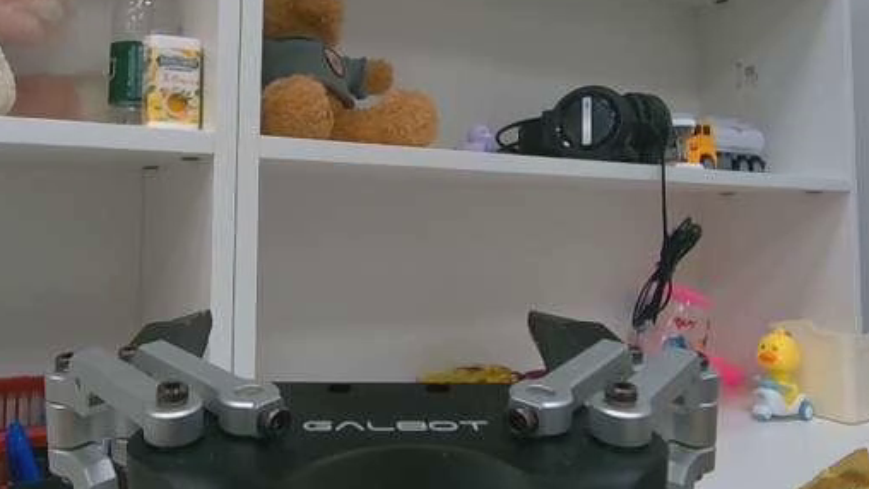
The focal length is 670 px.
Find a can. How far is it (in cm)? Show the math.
Pixel: (170, 58)
Edge pixels: (142, 81), (200, 81)
Size in the image = 200 - 142 = 58 px
Physical size: about 4.6 cm
Distance from the camera = focal length * physical size / size in the image = 670 * 4.6 / 58 = 53.1 cm
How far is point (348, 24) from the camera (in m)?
0.87
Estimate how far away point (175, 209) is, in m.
0.62
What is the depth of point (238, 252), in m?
0.53
